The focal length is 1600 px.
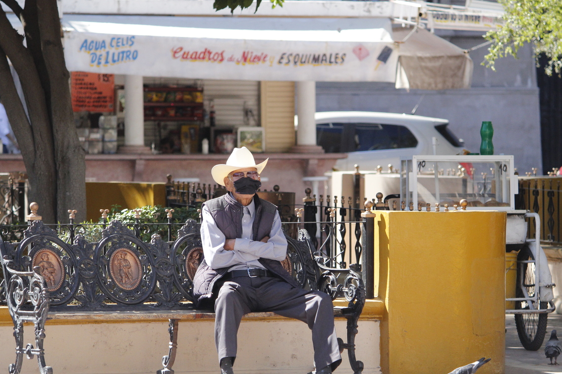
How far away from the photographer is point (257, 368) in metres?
11.2

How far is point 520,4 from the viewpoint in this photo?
25.5m

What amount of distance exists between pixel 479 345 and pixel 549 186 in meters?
7.52

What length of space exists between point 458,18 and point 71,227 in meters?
23.7

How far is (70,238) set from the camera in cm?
1107

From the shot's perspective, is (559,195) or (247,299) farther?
(559,195)

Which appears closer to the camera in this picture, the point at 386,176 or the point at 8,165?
the point at 386,176

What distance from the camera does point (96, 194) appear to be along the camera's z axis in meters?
21.3

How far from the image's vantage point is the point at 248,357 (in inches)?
441

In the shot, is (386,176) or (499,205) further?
(386,176)

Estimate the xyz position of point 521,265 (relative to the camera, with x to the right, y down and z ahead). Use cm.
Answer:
(207, 68, 1376)

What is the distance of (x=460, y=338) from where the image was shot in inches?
436

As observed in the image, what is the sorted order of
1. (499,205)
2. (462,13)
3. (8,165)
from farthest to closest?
(462,13), (8,165), (499,205)

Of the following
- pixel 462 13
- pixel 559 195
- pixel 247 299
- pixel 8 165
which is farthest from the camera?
pixel 462 13

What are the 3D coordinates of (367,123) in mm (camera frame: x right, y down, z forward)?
(1744, -1294, 32386)

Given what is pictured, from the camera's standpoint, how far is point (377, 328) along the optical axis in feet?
37.2

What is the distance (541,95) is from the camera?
47.5 m

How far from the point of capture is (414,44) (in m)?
21.1

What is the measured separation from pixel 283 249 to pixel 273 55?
916 centimetres

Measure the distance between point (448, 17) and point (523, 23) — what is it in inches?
357

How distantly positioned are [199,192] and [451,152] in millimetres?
13768

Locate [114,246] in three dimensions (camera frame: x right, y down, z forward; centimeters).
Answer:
(-110, 39, 1053)

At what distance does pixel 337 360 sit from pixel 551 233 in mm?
8146
